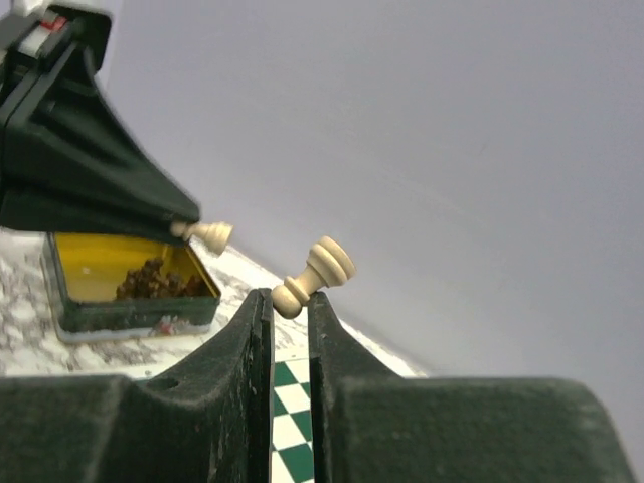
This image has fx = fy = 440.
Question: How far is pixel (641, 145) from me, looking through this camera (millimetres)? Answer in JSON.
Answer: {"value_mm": 500}

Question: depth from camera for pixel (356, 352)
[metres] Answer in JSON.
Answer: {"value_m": 0.091}

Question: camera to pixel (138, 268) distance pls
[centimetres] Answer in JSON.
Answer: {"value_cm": 57.7}

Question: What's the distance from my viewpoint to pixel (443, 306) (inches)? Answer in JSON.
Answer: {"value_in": 24.9}

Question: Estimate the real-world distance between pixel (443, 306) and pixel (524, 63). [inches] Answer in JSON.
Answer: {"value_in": 13.0}

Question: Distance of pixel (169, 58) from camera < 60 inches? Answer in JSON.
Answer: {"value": true}

